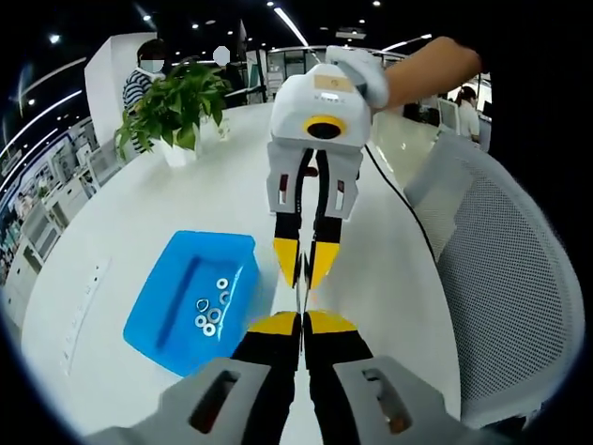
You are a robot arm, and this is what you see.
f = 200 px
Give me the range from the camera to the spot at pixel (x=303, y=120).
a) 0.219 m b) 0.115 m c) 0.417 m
b
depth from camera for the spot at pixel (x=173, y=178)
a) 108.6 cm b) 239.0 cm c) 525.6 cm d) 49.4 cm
d
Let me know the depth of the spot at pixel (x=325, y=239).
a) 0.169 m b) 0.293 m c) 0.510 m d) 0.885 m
a
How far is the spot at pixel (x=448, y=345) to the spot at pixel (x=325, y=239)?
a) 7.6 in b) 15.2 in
a
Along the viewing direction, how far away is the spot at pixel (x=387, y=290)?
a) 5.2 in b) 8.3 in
b
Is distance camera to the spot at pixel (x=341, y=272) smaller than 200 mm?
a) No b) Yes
a
